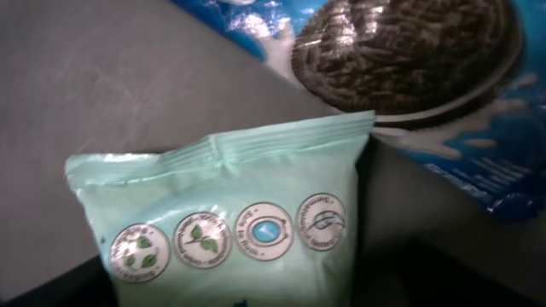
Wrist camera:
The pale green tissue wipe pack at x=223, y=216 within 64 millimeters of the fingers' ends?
yes
